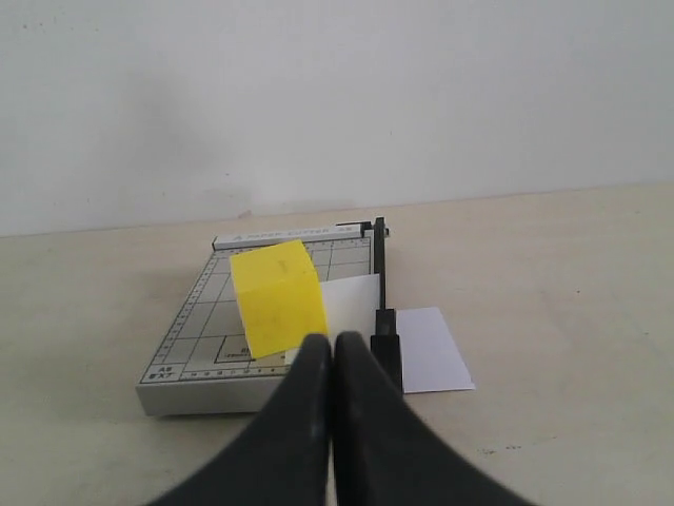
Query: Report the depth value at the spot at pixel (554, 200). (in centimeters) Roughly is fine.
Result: Approximately 65 cm.
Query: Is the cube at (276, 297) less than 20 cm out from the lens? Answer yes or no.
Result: no
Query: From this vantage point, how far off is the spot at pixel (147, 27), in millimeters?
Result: Somewhere near 615 mm.
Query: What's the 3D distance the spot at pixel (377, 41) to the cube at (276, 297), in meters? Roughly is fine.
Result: I'd say 0.36 m.
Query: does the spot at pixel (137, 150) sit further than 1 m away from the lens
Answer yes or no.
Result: no
